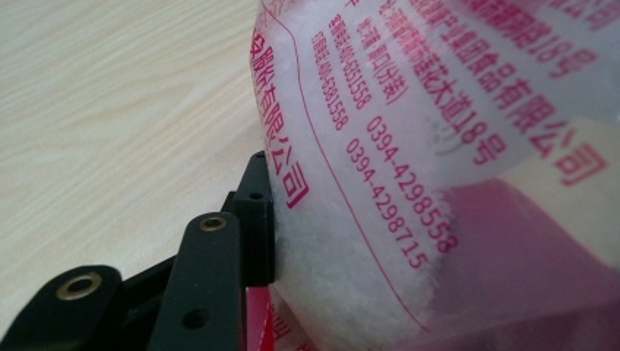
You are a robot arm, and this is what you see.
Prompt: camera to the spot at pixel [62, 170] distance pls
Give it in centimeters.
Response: Approximately 15.7 centimeters.

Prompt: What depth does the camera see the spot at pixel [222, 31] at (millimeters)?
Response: Looks like 215 millimeters.

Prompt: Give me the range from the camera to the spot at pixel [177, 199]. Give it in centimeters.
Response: Its depth is about 14.9 centimeters.

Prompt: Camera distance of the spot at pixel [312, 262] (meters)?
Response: Roughly 0.073 meters.

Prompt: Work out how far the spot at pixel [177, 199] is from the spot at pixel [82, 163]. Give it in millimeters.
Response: Around 57 millimeters, point to point.

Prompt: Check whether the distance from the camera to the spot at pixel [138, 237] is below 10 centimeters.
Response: No.

